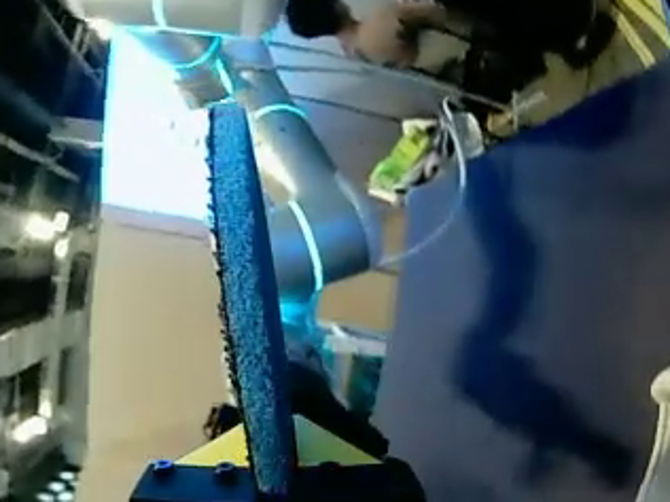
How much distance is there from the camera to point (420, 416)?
0.771 metres

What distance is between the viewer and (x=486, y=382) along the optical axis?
1.961ft

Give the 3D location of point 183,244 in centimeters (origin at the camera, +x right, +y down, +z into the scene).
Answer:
(-78.4, -3.2, 223.6)

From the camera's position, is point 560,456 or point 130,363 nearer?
point 560,456

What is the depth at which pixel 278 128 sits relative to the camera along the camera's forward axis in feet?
1.746

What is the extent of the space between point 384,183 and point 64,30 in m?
6.498

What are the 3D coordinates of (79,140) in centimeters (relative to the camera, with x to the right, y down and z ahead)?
(-400.9, -176.3, 613.1)

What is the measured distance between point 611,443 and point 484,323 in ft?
1.016

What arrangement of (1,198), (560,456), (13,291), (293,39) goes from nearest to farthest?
(560,456), (293,39), (1,198), (13,291)

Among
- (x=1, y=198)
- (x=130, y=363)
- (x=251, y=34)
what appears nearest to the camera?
(x=251, y=34)

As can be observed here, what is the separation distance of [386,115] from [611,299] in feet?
6.309

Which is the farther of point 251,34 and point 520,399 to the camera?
point 520,399

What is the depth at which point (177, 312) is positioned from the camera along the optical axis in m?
2.273

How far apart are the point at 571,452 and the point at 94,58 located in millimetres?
8258

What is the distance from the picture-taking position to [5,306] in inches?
207.93

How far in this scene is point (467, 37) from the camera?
1.724 meters

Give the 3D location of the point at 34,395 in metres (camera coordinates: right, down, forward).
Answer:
(-4.963, 2.479, 6.032)

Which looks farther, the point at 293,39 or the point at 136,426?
the point at 136,426

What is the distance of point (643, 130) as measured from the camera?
373 mm

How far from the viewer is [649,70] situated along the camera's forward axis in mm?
360

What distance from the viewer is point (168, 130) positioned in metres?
1.759

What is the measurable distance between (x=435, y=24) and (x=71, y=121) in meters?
6.537

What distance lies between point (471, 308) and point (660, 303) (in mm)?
370
